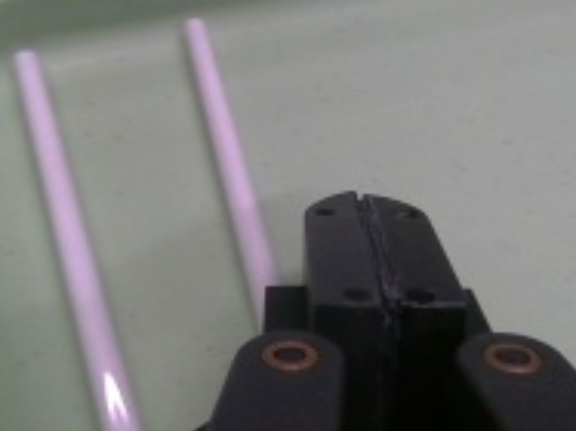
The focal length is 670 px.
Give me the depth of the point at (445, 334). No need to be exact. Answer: 8 cm
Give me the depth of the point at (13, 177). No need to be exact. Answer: 11 cm
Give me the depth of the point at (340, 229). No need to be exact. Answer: 9 cm
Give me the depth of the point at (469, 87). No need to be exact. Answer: 14 cm
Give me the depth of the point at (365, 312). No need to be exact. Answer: 7 cm
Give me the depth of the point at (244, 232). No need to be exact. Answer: 11 cm
